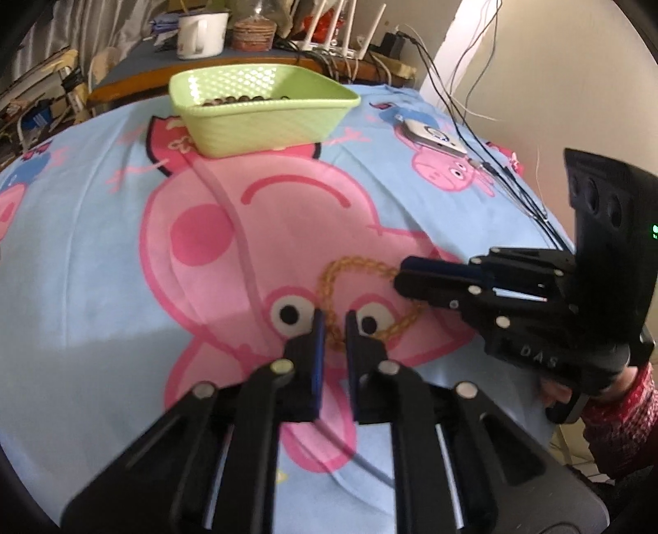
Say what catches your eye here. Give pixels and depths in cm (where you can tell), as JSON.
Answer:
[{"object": "amber bead bracelet", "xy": [362, 263]}, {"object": "cartoon-print cloth", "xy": [103, 255]}, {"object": "green basket", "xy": [263, 123], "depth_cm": 17.4}]

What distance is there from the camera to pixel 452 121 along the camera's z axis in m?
0.443

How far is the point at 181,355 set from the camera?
0.099 meters

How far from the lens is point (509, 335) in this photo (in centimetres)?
8.9

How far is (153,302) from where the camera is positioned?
0.108 metres

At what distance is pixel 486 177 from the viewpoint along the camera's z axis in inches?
12.20

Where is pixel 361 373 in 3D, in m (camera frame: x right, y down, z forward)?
(0.010, 0.039, 0.079)

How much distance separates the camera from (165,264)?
122 millimetres

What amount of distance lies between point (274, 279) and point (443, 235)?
141 mm

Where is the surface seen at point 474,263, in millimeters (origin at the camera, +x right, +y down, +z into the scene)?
(90, 3, 143)

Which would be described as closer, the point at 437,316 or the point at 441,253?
the point at 437,316

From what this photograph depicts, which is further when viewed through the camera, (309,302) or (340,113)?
(340,113)

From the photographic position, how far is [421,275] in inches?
5.51

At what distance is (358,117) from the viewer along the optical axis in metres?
0.310

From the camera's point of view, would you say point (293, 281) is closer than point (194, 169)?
Yes

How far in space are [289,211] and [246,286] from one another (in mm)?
63

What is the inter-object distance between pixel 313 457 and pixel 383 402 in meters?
0.055

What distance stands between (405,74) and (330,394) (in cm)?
63.5
